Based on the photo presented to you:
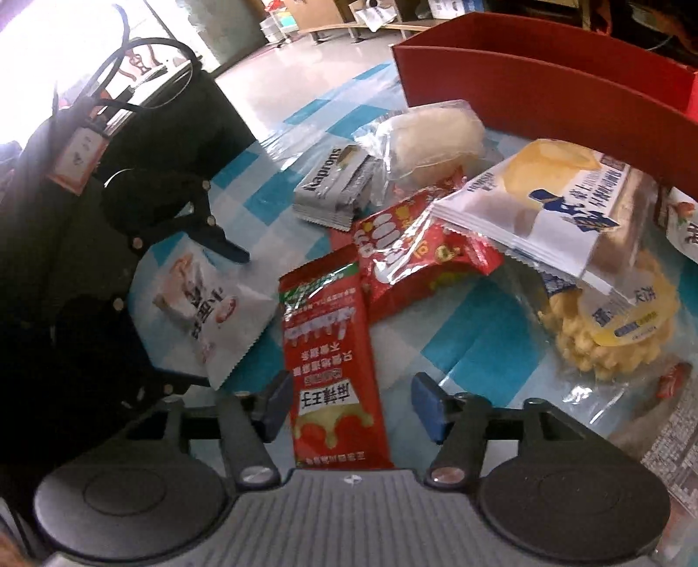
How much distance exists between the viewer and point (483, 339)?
158mm

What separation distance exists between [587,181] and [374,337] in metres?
0.149

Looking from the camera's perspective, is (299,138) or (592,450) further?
(299,138)

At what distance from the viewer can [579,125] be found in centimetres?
15.7

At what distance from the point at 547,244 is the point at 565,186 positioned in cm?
4.8

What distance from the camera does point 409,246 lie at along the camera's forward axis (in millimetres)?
176

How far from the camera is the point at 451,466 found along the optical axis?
0.192 feet

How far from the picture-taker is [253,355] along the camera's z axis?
21.1 cm

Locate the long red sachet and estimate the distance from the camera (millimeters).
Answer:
(331, 358), 172 millimeters

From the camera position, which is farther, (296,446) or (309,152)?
(309,152)

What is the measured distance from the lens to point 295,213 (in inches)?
9.59

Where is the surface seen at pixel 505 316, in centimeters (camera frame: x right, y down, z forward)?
(8.1, 0.7, 15.8)

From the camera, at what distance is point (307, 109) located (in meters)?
0.345

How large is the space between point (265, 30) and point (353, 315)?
2692 mm

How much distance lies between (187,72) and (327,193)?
28.1 cm

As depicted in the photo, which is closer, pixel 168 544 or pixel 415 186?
pixel 168 544

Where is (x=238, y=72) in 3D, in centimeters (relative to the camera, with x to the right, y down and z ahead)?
(-81.8, -166.6, 180.8)

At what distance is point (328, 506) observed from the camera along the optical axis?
0.048 meters
